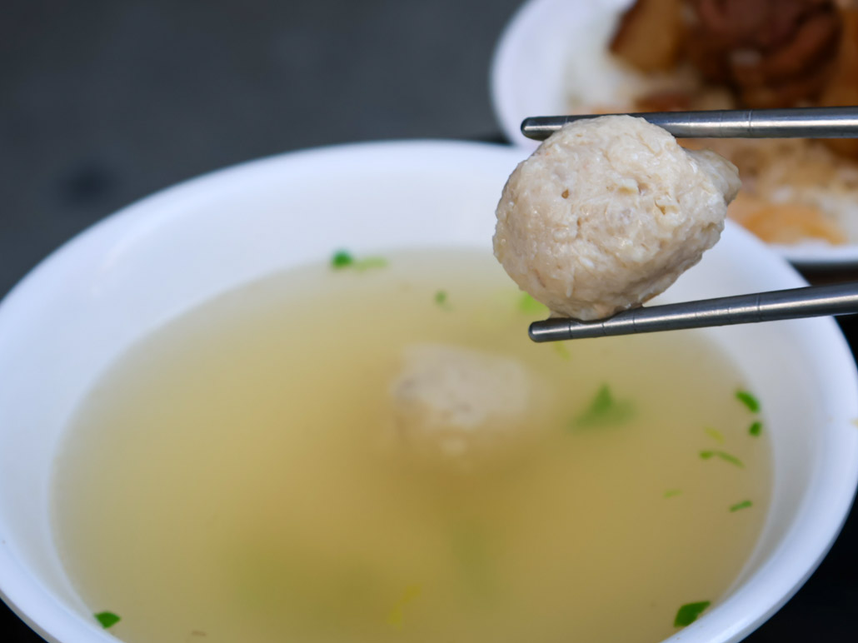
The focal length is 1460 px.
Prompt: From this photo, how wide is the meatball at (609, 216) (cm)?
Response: 3.1 cm

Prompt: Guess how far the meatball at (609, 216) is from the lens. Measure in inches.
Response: 9.2 in

